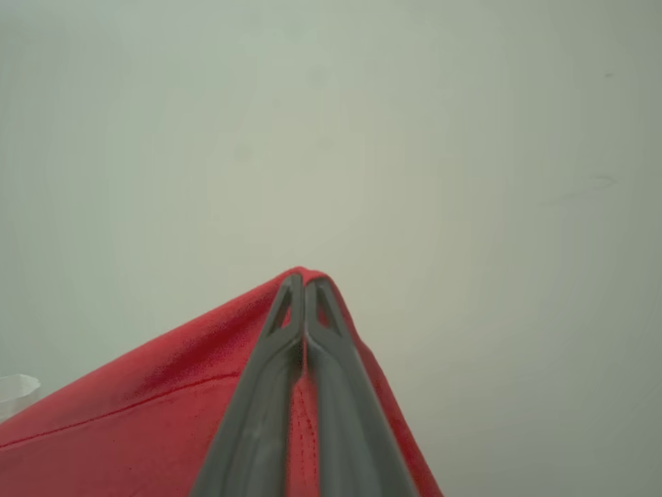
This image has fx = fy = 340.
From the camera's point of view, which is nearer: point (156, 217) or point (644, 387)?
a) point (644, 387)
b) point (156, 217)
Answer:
a
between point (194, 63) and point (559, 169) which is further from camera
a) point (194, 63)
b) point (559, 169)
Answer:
a
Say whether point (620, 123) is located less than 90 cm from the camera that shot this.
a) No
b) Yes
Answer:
b
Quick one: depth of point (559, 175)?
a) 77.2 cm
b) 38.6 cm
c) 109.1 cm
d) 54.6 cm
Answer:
b
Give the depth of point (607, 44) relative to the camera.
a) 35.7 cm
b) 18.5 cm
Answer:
a
